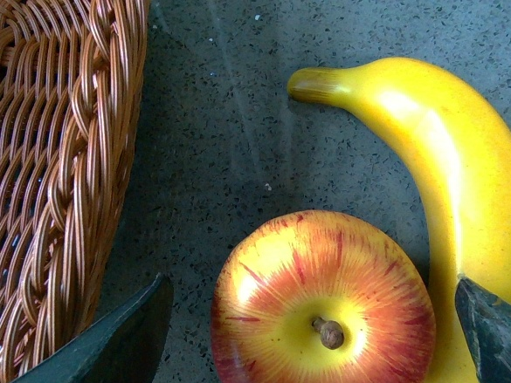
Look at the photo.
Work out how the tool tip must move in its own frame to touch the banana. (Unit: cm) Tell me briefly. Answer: Roughly 5.8 cm right, 2.5 cm up and 4.4 cm forward.
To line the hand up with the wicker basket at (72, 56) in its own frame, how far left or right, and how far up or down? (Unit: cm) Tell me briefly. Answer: Move 10.6 cm left and 5.3 cm up.
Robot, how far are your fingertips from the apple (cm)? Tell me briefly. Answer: It's 0.9 cm.
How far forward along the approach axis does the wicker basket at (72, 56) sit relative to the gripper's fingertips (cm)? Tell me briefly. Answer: Looks like 10.1 cm.
